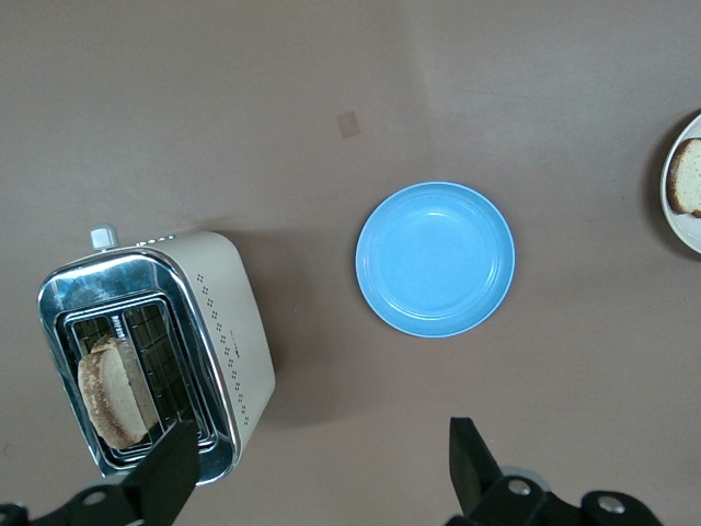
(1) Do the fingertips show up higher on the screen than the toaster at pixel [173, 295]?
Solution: no
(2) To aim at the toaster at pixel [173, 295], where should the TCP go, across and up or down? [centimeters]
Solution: left by 15.6 cm, then up by 1.7 cm
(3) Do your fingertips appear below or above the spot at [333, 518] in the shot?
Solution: above
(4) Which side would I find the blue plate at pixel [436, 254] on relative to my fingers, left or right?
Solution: right
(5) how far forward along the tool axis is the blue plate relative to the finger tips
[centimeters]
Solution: roughly 39.0 cm
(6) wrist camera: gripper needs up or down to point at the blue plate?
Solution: up
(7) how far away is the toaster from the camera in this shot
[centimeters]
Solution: roughly 38.9 cm
